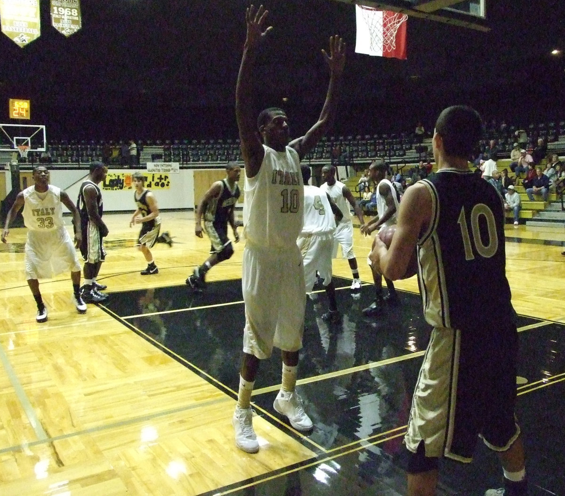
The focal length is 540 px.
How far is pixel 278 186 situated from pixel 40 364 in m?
2.89

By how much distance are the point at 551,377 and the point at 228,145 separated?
25193 mm

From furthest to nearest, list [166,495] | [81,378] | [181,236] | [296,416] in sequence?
[181,236] → [81,378] → [296,416] → [166,495]

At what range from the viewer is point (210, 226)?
773cm

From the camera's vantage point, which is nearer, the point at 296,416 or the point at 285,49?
the point at 296,416

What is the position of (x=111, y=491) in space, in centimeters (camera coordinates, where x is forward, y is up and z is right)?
(264, -118, -83)

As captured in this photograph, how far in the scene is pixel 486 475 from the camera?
8.97 ft

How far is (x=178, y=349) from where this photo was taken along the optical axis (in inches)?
197

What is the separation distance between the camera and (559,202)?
16.7m

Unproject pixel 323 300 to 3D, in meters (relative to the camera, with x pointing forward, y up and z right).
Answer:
(6.92, -0.67, 0.52)

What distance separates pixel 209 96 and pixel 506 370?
28514mm

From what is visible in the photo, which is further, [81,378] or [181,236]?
[181,236]

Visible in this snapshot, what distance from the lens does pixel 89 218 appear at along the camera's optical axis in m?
6.98

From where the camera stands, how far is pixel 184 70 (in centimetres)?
2772

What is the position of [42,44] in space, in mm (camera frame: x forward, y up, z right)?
(23219, 8723, -10265)

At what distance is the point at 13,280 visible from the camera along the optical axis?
28.2ft

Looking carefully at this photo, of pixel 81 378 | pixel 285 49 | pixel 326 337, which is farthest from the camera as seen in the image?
pixel 285 49

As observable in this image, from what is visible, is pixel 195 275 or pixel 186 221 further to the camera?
pixel 186 221

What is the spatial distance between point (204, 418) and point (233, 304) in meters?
3.29

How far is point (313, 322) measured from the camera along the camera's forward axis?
19.1 ft

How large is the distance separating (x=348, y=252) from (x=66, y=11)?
34.4 feet

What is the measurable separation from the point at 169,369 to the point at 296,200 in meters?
2.09

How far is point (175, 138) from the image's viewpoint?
98.4 feet
